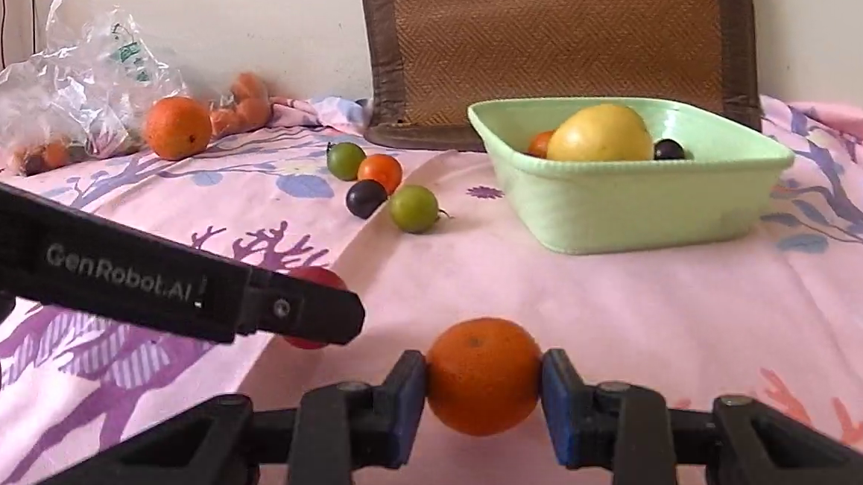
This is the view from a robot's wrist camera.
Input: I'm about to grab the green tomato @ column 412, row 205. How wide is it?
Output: 1.1 inches
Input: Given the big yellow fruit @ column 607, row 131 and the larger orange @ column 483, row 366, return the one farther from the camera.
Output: the big yellow fruit
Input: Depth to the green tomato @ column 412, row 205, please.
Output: 11.9 inches
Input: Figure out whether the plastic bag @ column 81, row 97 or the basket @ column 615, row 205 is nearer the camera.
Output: the basket
